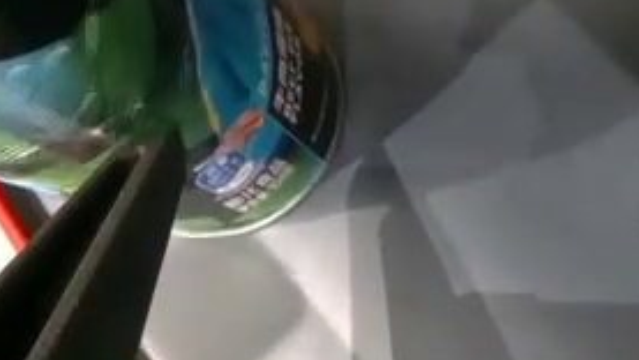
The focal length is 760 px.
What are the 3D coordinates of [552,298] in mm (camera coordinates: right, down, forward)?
(58, 29, 181)

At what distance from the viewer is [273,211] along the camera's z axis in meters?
0.198

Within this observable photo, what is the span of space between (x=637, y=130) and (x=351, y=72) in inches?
3.12

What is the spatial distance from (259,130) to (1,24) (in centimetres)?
7.0

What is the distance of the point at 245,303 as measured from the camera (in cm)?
20.4

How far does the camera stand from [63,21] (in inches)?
4.23

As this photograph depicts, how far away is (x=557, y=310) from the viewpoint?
7.07 inches

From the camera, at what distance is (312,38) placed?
7.77 inches

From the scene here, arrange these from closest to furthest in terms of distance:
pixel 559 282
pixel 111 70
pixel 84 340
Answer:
pixel 84 340
pixel 111 70
pixel 559 282

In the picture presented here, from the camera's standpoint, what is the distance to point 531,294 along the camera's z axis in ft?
0.598

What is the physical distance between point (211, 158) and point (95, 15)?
49 mm

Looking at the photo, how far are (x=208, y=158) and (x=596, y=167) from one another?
0.319 feet

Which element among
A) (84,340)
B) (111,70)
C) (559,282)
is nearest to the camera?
(84,340)

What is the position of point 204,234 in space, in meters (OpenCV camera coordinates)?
(-0.029, 0.014, 0.203)

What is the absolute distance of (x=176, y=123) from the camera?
5.39 inches

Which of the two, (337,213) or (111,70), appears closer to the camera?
(111,70)

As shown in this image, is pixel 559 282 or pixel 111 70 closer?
pixel 111 70

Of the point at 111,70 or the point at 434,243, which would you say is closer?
the point at 111,70

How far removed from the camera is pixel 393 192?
0.200 metres

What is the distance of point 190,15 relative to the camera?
13.3cm

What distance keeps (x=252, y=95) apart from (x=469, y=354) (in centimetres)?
8.3

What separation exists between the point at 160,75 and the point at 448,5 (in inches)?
4.19

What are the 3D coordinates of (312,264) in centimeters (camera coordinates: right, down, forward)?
(-0.1, 2.2, 20.2)
